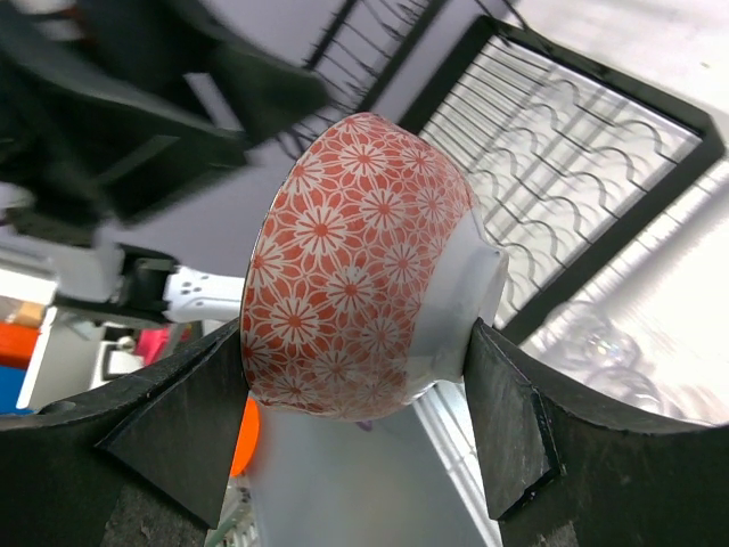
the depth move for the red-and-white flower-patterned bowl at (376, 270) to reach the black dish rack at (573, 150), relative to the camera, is farther
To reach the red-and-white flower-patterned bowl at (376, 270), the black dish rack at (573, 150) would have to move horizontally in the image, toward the left.
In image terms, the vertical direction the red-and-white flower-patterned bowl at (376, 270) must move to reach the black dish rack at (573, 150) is up.
